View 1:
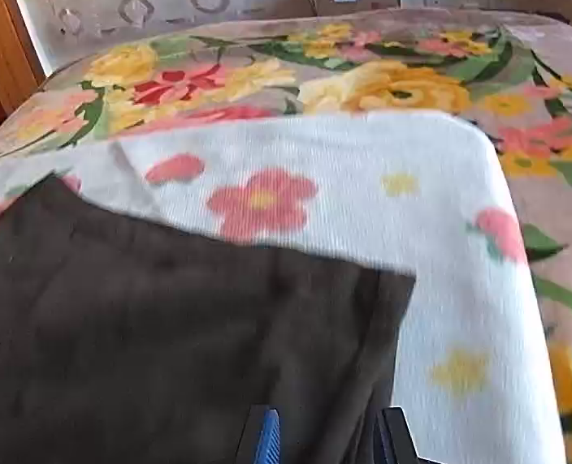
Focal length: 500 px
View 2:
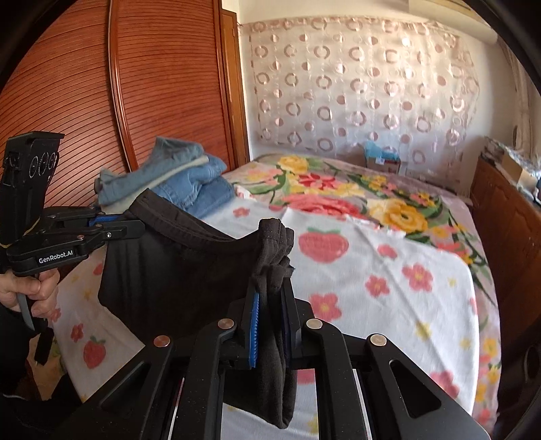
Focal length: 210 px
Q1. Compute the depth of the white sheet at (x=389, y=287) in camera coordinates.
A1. About 9.6 in.

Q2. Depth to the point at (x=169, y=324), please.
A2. About 6.0 in.

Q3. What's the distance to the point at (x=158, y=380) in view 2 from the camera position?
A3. About 1.7 in.

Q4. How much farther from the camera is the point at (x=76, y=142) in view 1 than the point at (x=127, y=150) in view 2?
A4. 9.7 in.

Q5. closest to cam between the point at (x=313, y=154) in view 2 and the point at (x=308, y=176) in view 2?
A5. The point at (x=308, y=176) in view 2.

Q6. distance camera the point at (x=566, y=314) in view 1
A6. About 17.6 in.

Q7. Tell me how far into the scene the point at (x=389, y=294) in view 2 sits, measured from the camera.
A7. About 9.3 in.

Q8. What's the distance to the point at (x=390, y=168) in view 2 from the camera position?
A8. About 56.9 in.

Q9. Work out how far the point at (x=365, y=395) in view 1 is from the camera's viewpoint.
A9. About 6.1 in.

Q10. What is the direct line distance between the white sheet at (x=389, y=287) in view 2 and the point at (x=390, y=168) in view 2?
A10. About 61.3 in.

